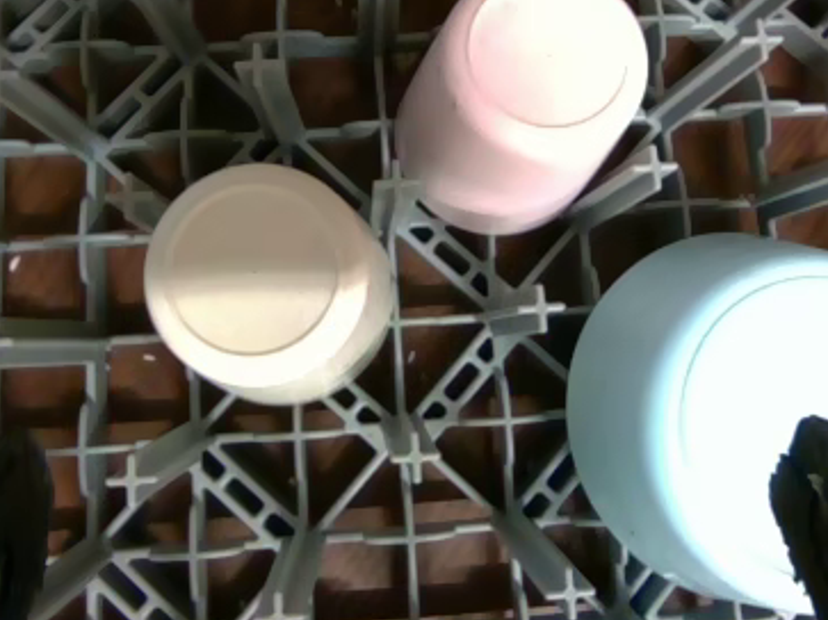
Operator: If this photo were mirrored top-to-bottom, would the white cup at 268,281 appear on the left or right of the pale pink cup at 528,87?
Options: left | right
Robot: left
Operator: If the camera were centred on the pale pink cup at 528,87 and should pan to centre the white cup at 268,281, which pan direction would be an error, right or left?
Options: left | right
Robot: right
